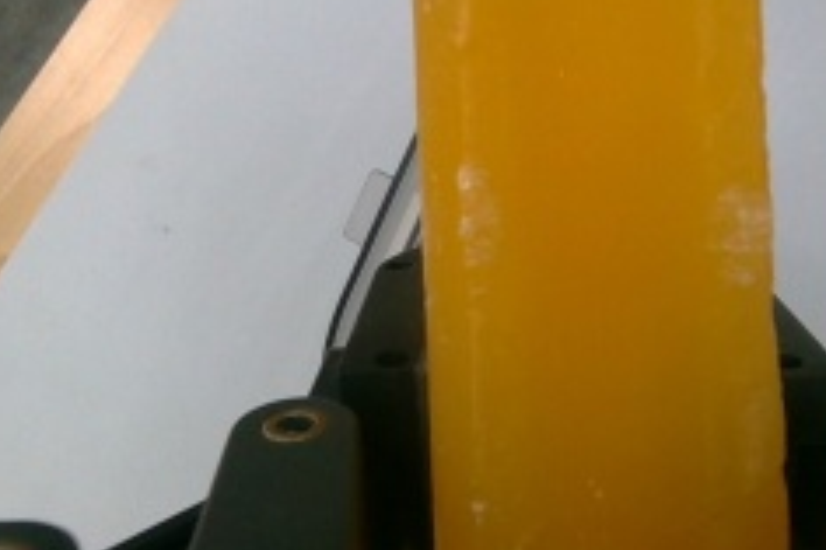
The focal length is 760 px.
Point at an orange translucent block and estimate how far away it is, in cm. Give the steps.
Pixel: (607, 450)
Edge pixels: (427, 335), (770, 322)
Size in the image = sqrt((770 - 427)^2 + (335 - 322)^2) = 343 px
Physical size ≈ 3.4 cm
Depth = focal length * physical size / size in the image = 760 * 3.4 / 343 = 7.5 cm
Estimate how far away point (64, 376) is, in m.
0.276
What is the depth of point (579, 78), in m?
0.075
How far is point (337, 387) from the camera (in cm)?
9.1
